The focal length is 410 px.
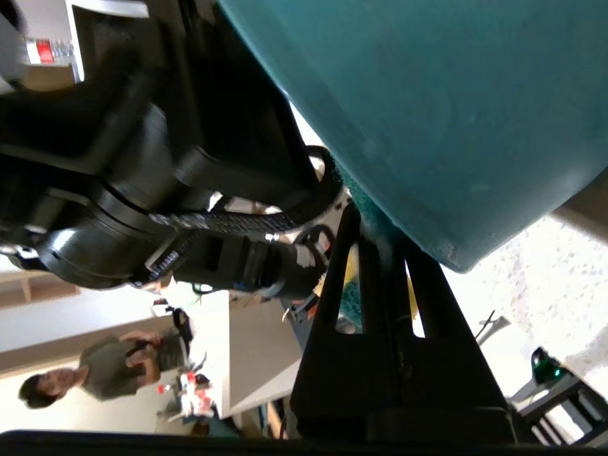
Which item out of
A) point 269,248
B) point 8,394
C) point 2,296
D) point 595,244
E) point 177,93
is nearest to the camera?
point 177,93

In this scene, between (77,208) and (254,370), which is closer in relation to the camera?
(77,208)

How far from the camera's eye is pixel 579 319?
263mm

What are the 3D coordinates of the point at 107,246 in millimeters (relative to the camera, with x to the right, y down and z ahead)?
(-93, 9, 201)

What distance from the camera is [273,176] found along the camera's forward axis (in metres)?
0.164

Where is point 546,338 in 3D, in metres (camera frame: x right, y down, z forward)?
(0.181, 0.083, 0.288)

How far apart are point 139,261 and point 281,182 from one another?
98 millimetres

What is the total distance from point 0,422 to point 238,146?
12.823 feet

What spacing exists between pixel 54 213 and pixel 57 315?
4.858 metres

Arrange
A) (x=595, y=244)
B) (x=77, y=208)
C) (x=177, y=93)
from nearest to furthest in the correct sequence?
(x=177, y=93)
(x=77, y=208)
(x=595, y=244)

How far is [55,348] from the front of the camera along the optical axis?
140.02 inches

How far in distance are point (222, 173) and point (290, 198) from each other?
31 millimetres

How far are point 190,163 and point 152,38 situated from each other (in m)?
0.051

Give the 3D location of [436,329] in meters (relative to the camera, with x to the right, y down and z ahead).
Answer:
(0.030, 0.023, 0.090)

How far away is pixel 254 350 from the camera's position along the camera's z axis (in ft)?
6.548

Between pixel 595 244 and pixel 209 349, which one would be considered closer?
pixel 595 244

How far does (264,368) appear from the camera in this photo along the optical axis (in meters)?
1.934

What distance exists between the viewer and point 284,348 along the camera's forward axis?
6.900 feet

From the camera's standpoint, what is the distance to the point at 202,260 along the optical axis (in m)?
0.496

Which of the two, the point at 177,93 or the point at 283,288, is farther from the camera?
the point at 283,288

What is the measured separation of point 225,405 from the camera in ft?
5.387

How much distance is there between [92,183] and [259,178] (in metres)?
0.078

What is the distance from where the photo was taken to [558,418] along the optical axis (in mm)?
856
